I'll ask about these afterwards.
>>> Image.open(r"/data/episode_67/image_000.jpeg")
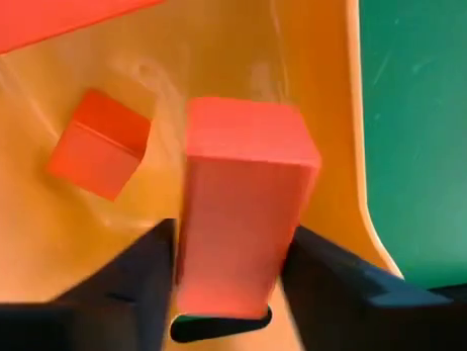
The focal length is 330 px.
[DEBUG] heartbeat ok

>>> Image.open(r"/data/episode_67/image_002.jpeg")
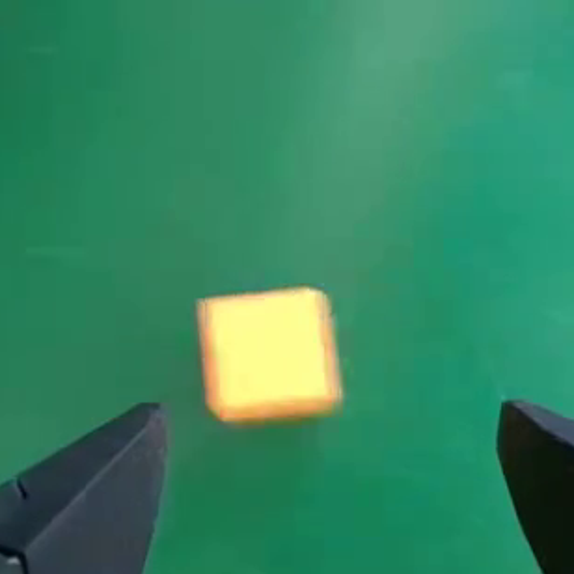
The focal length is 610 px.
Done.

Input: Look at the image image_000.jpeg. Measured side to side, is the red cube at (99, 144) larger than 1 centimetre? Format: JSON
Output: {"value": true}
